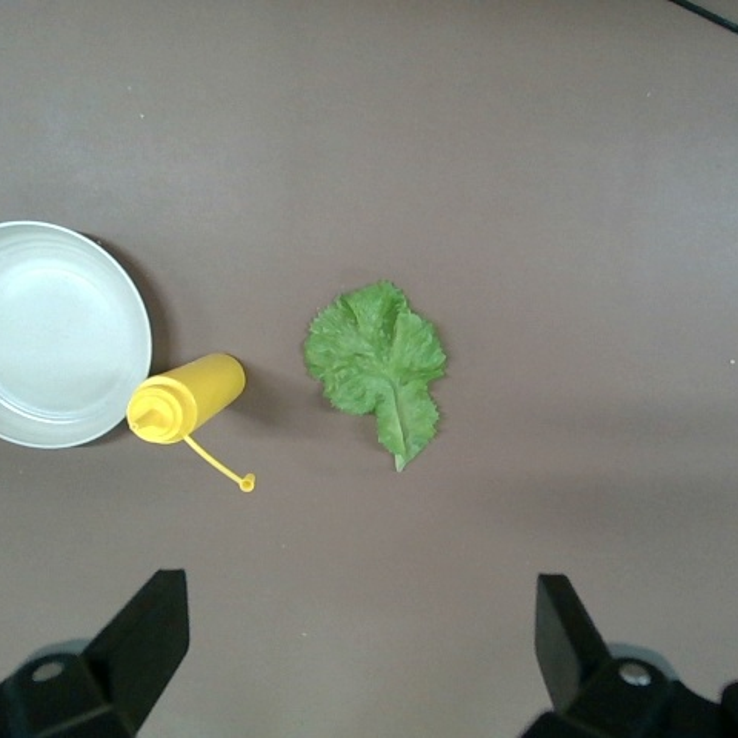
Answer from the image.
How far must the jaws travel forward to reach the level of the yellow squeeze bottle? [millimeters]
Something like 236 mm.
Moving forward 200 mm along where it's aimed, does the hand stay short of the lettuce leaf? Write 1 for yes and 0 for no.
1
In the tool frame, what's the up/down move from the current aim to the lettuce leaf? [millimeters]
Shift 30 mm up to line up.
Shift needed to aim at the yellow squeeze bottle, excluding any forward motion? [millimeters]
Move 141 mm to the left and 13 mm up.
